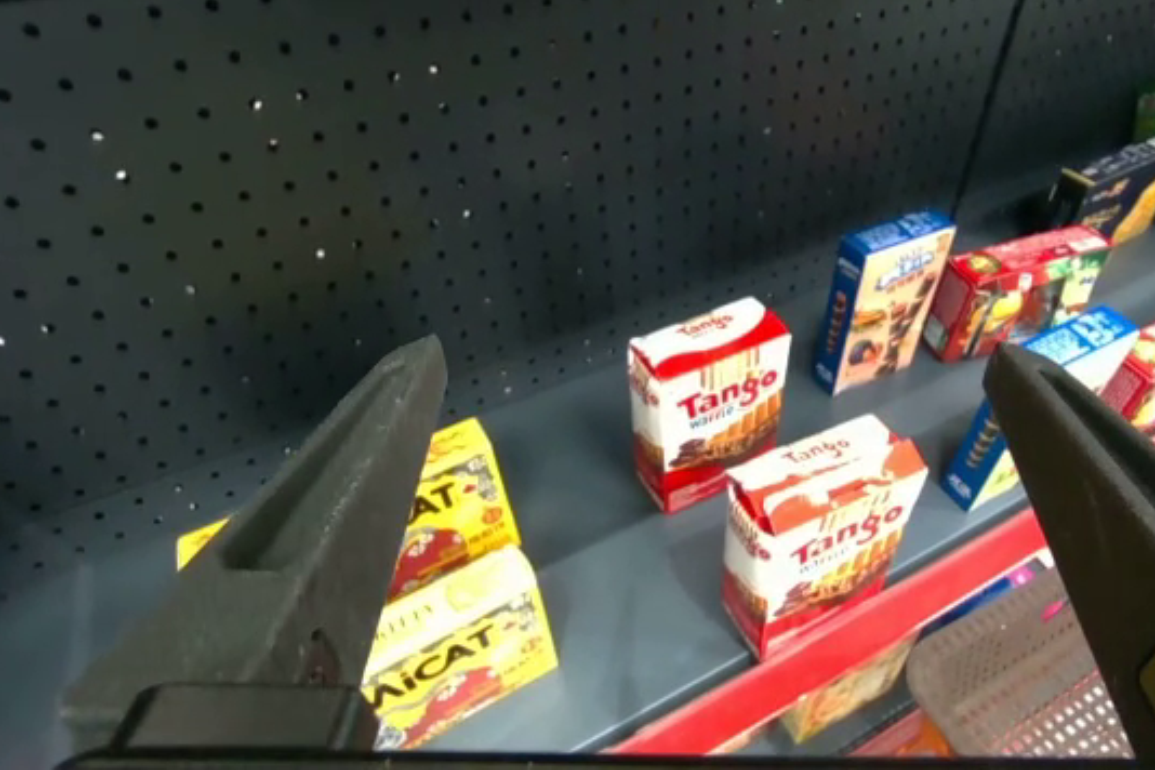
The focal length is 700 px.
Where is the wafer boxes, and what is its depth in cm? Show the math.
Pixel: (712, 403)
Edges: (634, 432), (786, 376)
Span in the image = sqrt((786 - 634)^2 + (432 - 376)^2) = 162 px
Physical span: about 10.8 cm
Depth = focal length * physical span / span in the image = 700 * 10.8 / 162 = 46.7 cm
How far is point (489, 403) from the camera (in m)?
0.577
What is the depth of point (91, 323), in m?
0.401
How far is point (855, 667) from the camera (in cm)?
46.9
